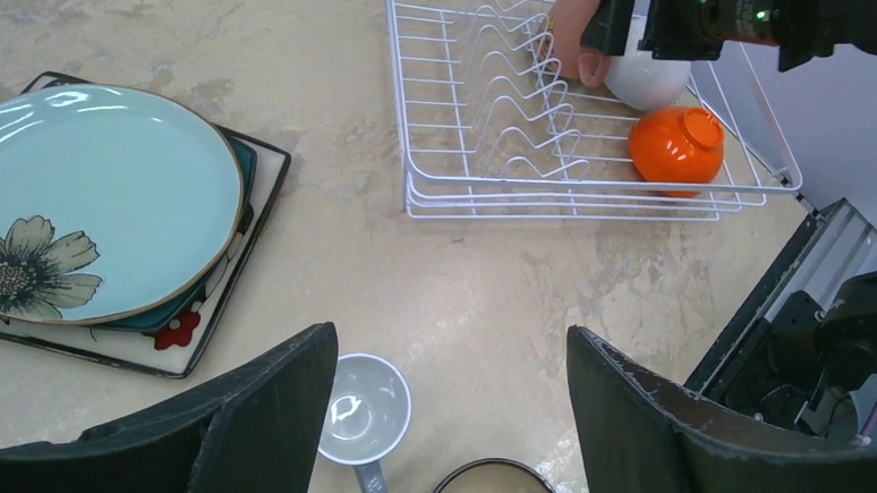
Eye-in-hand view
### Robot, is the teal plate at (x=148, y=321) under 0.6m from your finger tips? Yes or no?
Yes.

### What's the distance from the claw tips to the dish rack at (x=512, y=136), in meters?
~0.434m.

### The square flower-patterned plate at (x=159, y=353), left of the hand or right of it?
Left.

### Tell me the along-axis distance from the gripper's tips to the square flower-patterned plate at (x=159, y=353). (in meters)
~0.099m.

